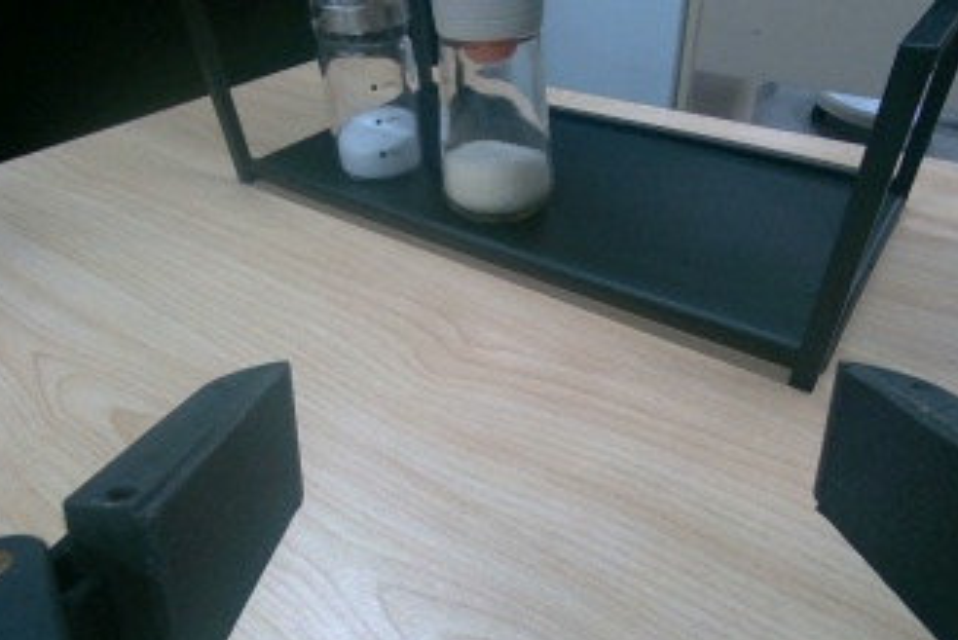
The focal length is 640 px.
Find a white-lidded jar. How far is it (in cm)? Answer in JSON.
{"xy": [495, 106], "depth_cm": 34.6}
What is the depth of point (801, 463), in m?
0.25
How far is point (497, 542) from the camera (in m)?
0.23
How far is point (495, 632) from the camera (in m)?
0.20
